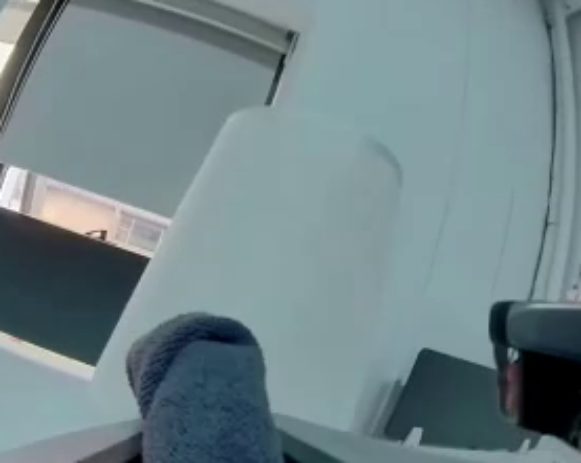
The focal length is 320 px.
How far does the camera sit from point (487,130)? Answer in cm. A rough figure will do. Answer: 98
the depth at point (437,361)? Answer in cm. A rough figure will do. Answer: 73
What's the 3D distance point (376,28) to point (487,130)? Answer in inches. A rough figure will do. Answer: 19
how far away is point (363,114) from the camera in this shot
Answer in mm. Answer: 801
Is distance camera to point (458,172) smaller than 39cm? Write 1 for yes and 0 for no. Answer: 0
